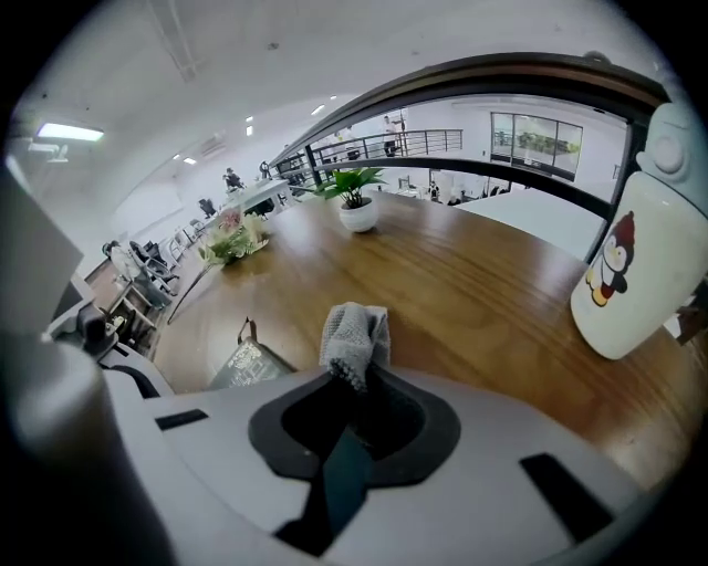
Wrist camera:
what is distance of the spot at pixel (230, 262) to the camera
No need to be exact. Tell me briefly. In camera coordinates, the spot at pixel (230, 262) has a depth of 32 cm.
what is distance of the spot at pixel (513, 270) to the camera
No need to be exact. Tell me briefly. In camera coordinates, the spot at pixel (513, 270) has a depth of 14 cm.
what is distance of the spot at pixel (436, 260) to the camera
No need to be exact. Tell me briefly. In camera coordinates, the spot at pixel (436, 260) has a depth of 18 cm.
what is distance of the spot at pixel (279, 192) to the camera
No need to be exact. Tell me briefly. In camera coordinates, the spot at pixel (279, 192) has a depth of 122 cm.
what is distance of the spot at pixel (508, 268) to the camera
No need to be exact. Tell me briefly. In camera coordinates, the spot at pixel (508, 268) has a depth of 14 cm.
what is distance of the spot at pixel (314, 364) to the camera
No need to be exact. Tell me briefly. In camera coordinates, the spot at pixel (314, 364) has a depth of 12 cm.
